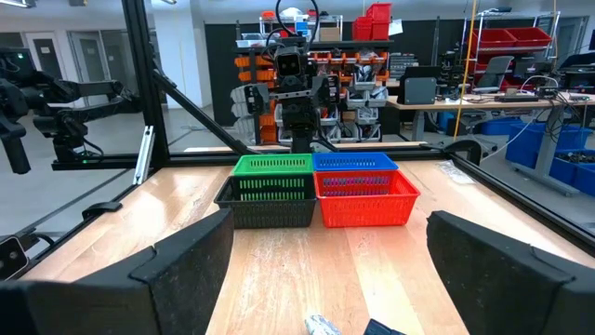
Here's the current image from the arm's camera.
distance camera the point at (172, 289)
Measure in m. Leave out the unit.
0.07
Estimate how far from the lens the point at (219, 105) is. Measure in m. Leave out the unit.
4.26
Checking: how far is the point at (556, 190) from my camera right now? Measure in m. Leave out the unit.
2.45
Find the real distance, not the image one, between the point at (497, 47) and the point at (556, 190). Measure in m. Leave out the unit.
2.01
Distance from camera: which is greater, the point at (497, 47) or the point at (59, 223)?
point at (497, 47)
